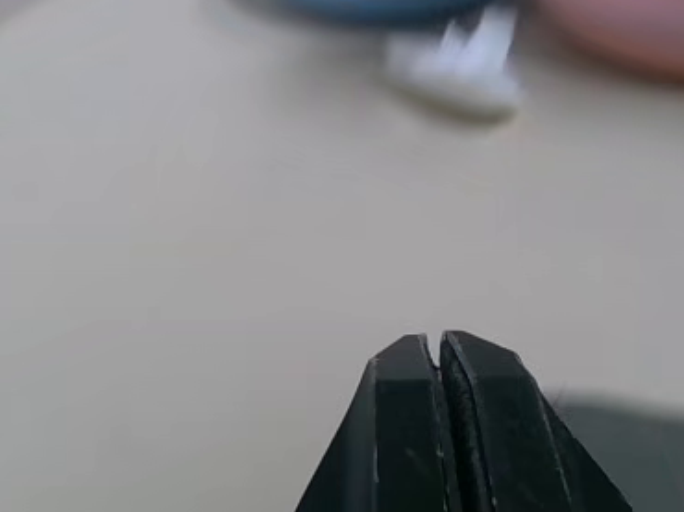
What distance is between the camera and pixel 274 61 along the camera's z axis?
39.6 centimetres

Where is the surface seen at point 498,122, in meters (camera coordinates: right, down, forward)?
(0.071, -0.060, 0.332)

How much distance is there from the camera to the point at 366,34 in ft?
1.347

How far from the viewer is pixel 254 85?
0.378 m

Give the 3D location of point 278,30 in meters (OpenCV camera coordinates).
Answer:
(-0.036, -0.129, 0.426)

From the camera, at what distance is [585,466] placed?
6.6 cm

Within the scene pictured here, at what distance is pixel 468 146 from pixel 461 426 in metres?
0.259

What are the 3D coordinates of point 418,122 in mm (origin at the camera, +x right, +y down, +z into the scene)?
(35, -61, 337)

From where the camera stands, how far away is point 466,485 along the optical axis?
0.066m

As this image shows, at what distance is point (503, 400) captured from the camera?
72 millimetres

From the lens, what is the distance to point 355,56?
0.391m

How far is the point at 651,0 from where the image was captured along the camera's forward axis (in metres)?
0.396

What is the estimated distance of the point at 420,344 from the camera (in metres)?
0.085
